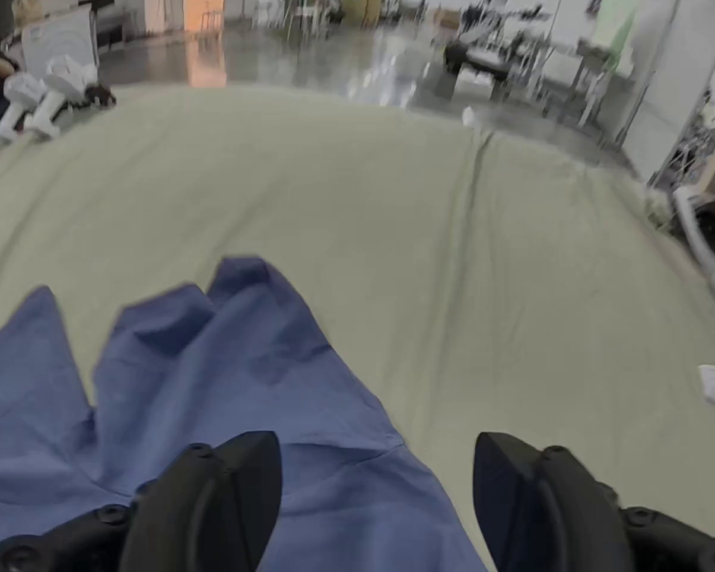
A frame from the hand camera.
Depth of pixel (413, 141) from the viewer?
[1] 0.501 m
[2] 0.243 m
[1]
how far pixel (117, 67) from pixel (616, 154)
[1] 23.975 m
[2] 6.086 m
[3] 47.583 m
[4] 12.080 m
[2]
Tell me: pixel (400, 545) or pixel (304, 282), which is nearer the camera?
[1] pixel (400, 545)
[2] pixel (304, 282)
[1]
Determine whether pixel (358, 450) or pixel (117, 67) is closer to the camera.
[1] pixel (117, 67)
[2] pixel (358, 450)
[2]
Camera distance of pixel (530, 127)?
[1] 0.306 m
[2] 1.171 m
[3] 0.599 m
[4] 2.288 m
[4]
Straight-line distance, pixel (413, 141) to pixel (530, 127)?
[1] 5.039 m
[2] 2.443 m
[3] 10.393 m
[2]
